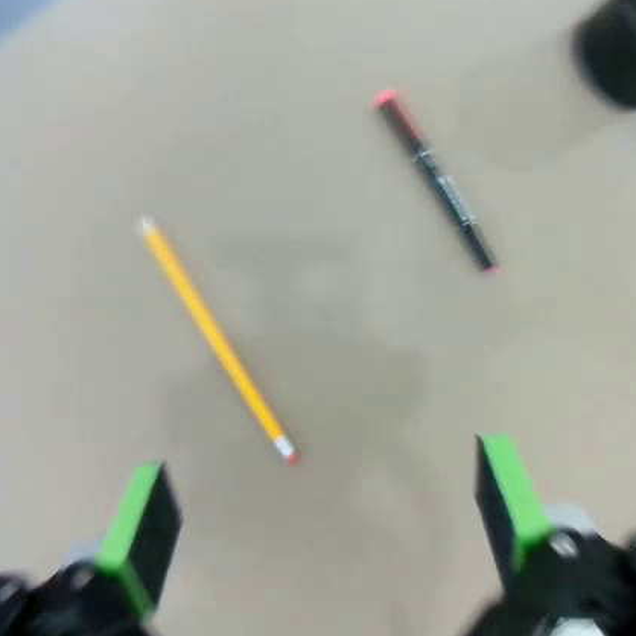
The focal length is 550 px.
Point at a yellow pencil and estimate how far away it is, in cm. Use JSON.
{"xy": [155, 242], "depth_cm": 34.4}
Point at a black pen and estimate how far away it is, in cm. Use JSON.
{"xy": [385, 102], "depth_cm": 34.3}
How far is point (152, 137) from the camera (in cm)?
34.9
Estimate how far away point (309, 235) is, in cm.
35.0
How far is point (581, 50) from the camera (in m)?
0.336
